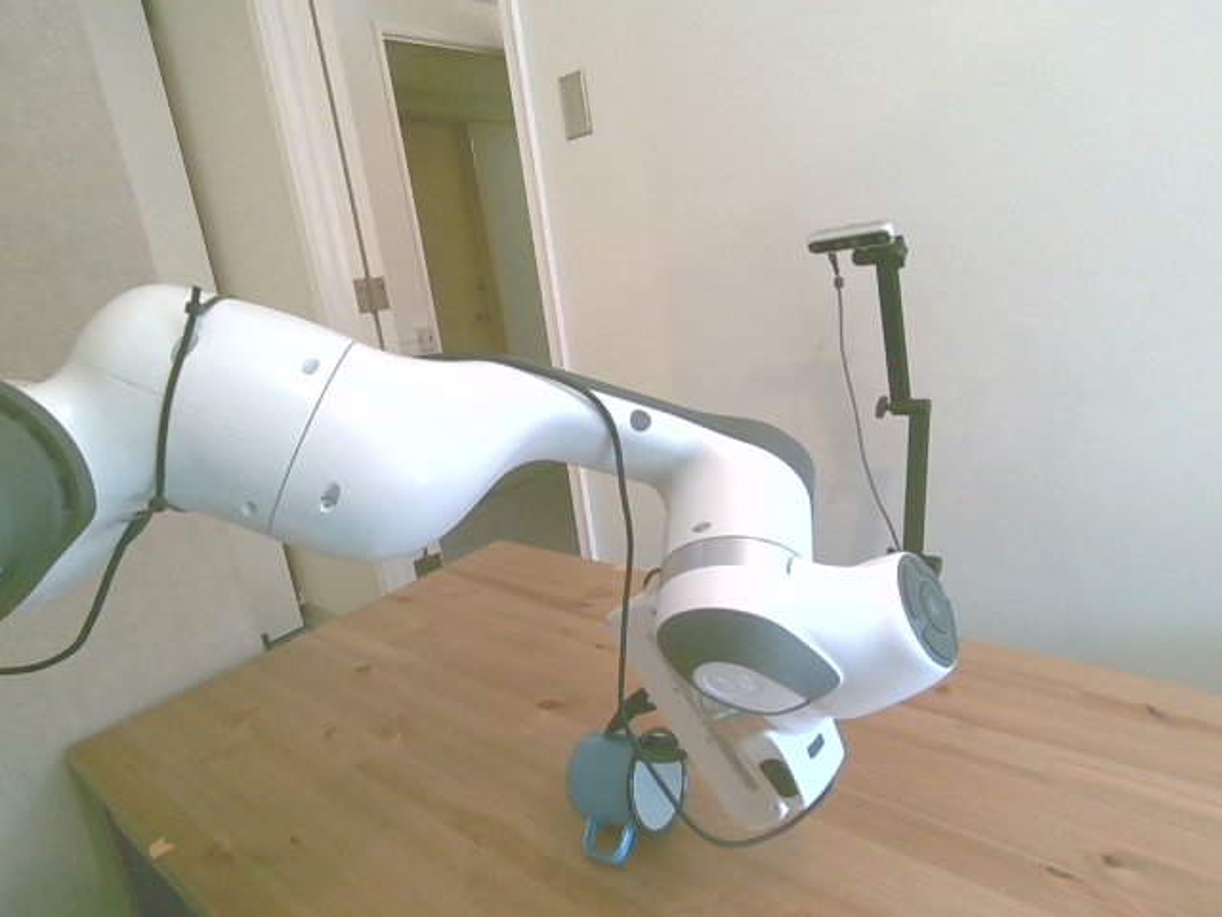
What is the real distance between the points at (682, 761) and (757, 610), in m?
0.26
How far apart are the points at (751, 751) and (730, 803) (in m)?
0.09
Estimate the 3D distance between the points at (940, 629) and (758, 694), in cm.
10.9
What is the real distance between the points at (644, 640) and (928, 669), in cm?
22.7
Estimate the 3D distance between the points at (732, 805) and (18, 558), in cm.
49.0
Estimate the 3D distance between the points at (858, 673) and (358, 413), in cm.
30.8
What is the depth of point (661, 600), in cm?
44.7
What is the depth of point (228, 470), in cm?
33.4
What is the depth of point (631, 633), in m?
0.60
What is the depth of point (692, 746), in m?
0.59
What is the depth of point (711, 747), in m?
0.58
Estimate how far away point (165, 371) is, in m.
0.32
